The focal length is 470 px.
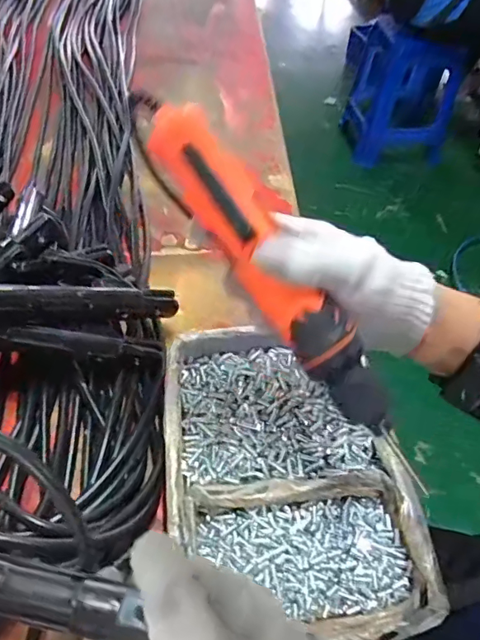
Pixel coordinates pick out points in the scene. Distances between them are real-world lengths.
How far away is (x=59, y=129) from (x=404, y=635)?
0.780m

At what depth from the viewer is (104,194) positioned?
0.631 metres

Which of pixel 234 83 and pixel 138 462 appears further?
pixel 234 83

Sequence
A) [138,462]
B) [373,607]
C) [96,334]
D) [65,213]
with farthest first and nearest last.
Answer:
1. [65,213]
2. [96,334]
3. [138,462]
4. [373,607]

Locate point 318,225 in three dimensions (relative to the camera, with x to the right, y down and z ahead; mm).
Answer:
(51, -61, 317)

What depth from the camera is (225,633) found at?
21.6 cm

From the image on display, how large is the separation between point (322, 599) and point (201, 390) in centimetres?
18.8

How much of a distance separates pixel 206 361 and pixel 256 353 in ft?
0.151

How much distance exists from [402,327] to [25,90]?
79.9 cm

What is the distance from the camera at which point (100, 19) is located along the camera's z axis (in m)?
0.991

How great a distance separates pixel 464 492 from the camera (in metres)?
1.175

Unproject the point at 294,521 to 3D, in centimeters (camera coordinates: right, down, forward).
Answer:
(4.0, 14.9, 34.0)

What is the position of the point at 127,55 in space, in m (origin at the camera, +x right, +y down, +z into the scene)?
(-0.212, -0.492, 0.930)

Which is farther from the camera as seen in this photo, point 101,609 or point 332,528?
point 332,528

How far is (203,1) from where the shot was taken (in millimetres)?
1208

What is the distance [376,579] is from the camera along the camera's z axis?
0.319 meters

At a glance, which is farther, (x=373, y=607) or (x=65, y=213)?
(x=65, y=213)

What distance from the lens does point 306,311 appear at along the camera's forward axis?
0.285 m

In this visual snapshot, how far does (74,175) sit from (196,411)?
43.8 centimetres

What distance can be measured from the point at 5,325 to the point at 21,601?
22.2cm

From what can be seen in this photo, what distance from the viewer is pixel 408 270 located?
0.317m

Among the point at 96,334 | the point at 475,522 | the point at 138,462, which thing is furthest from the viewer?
the point at 475,522

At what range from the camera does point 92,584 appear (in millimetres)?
241
